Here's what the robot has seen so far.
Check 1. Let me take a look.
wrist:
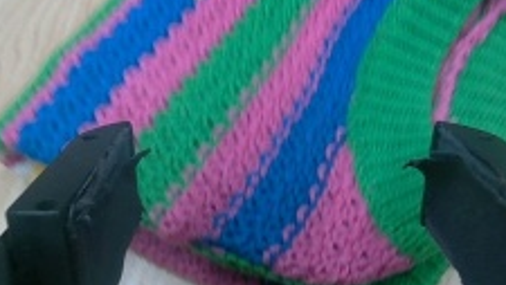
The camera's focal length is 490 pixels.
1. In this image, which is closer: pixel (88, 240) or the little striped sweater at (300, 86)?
pixel (88, 240)
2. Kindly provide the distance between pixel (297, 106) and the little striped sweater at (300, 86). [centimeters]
0.7
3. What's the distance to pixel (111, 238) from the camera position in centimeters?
8.5
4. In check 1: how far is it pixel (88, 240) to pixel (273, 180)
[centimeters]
5.7
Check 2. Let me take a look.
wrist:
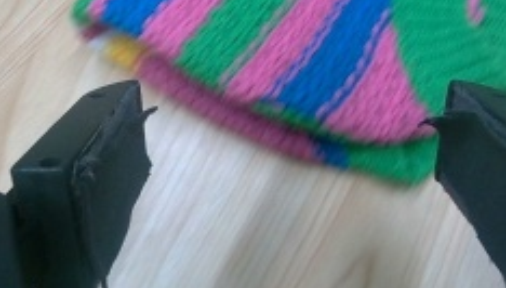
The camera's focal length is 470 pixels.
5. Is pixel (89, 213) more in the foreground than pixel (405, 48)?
yes
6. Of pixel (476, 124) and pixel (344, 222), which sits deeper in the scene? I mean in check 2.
pixel (344, 222)
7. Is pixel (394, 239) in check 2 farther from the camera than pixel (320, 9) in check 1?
no
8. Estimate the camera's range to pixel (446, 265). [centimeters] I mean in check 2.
12.2
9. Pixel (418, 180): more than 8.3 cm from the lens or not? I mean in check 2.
yes
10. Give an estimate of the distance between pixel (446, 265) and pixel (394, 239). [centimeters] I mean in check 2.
1.4
